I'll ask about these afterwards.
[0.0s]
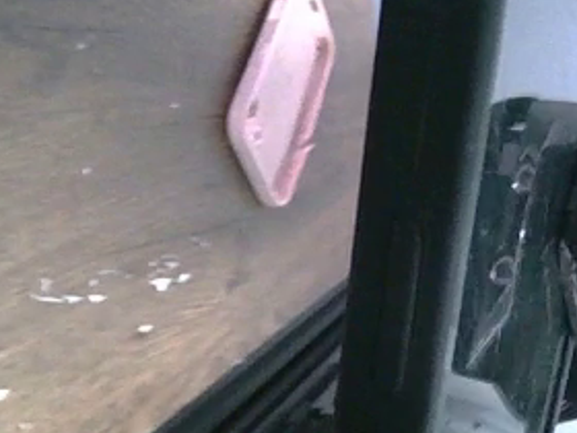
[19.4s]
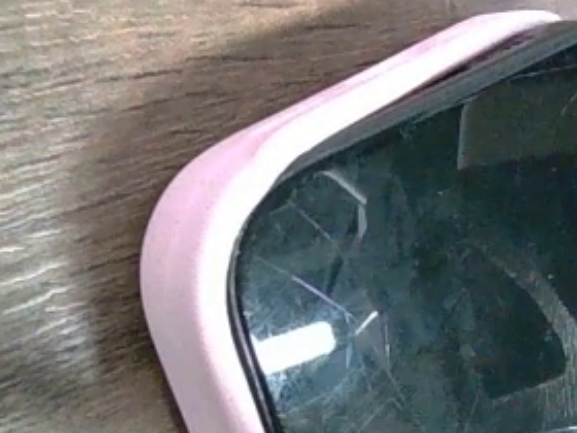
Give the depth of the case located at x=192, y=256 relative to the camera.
Somewhere near 7.4 cm.
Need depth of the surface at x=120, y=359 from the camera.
It's 8.2 cm away.
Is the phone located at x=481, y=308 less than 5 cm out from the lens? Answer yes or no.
No.
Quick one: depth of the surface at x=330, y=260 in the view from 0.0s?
The camera is 59.2 cm from the surface at x=330, y=260 in the view from 0.0s.
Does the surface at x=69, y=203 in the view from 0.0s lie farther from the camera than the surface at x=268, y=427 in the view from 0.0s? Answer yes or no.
No.
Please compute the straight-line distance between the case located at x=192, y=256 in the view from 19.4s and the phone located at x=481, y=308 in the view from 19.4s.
Roughly 4.0 cm.
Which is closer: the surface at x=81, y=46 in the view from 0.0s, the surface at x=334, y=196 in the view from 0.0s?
The surface at x=81, y=46 in the view from 0.0s, it seems.
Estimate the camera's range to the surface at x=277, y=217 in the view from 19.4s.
Roughly 7.6 cm from the viewpoint.
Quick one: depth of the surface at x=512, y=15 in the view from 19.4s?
Somewhere near 10.5 cm.
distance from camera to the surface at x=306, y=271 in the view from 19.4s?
Looks like 7.9 cm.
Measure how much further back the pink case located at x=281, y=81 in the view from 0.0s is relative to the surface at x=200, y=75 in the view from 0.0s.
I'd say 7.9 cm.
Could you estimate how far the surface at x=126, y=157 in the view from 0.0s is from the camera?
About 36.3 cm.
